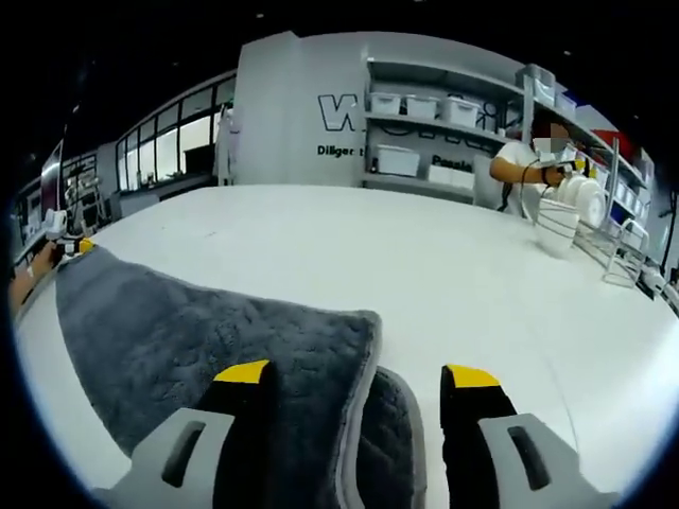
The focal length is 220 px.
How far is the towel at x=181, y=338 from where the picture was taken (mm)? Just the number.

136

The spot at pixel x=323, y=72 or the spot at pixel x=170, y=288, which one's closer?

spot at pixel x=170, y=288

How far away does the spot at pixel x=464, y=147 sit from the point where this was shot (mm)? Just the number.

2009

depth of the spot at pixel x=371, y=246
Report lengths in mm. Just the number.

341

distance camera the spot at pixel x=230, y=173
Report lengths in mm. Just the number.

2276

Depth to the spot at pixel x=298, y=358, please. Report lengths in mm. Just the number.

140

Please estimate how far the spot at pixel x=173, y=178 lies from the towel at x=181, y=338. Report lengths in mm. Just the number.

2788

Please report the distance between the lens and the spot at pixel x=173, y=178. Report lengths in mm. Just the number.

1842

